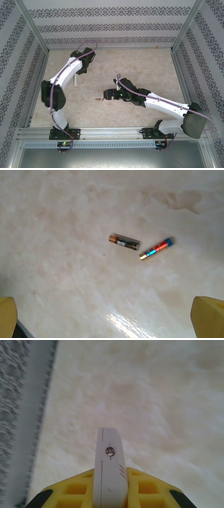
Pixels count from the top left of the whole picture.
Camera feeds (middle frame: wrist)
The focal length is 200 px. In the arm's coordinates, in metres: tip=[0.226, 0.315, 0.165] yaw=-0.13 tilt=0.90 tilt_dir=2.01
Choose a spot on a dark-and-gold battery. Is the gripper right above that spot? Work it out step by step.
Dark-and-gold battery: pixel (124, 242)
Where the gripper would land: (182, 295)
Gap right in the image ≈ -0.063 m
Gap up in the image ≈ 0.065 m
Image right, in the arm's axes = (cos(yaw), sin(yaw)) = (cos(-0.13), sin(-0.13)) = (0.992, -0.130)
Image up, in the arm's axes = (-sin(yaw), cos(yaw)) = (0.130, 0.992)
Move = gap right × image right + gap up × image up = -0.063 × (0.992, -0.130) + 0.065 × (0.130, 0.992) = (-0.054, 0.073) m
Goal = tip + move = (0.226, 0.315) + (-0.054, 0.073) = (0.172, 0.388) m
Length of the move = √((-0.054)² + 0.073²) = 0.091 m
Lined up (within 0.02 m)? 0.091 ≥ 0.02, so no
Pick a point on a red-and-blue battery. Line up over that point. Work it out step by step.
Red-and-blue battery: pixel (156, 248)
Where the gripper would land: (182, 295)
Gap right in the image ≈ -0.022 m
Gap up in the image ≈ 0.053 m
Image right, in the arm's axes = (cos(yaw), sin(yaw)) = (cos(-0.13), sin(-0.13)) = (0.992, -0.130)
Image up, in the arm's axes = (-sin(yaw), cos(yaw)) = (0.130, 0.992)
Move = gap right × image right + gap up × image up = -0.022 × (0.992, -0.130) + 0.053 × (0.130, 0.992) = (-0.015, 0.055) m
Goal = tip + move = (0.226, 0.315) + (-0.015, 0.055) = (0.211, 0.370) m
Length of the move = √((-0.015)² + 0.055²) = 0.057 m
Lined up before moving (within 0.02 m)? 0.057 ≥ 0.02, so no
